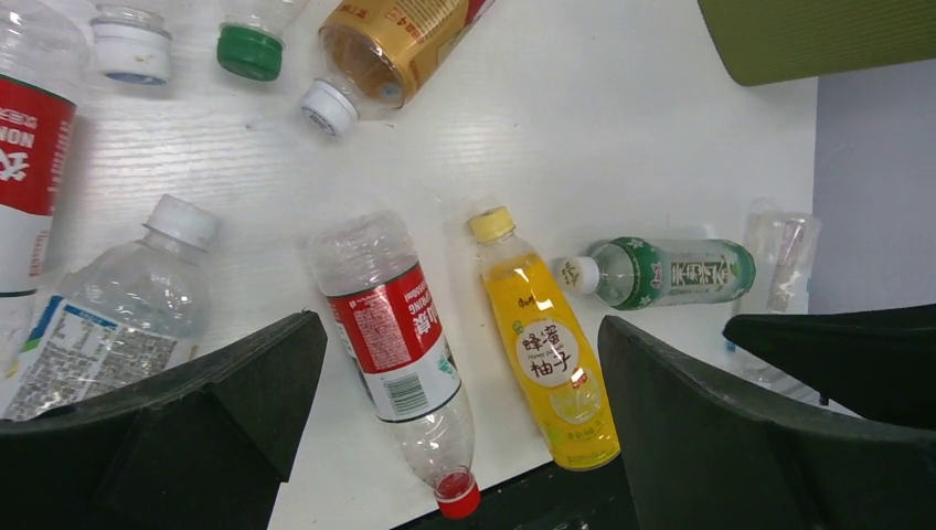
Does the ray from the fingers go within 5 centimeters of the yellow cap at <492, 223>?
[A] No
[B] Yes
[A]
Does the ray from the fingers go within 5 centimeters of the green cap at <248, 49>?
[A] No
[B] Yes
[A]
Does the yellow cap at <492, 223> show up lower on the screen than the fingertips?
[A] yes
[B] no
[B]
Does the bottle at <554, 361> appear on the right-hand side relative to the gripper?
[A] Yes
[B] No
[A]
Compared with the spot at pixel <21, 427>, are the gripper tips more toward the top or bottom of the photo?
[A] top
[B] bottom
[A]
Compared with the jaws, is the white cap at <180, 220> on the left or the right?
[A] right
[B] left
[B]
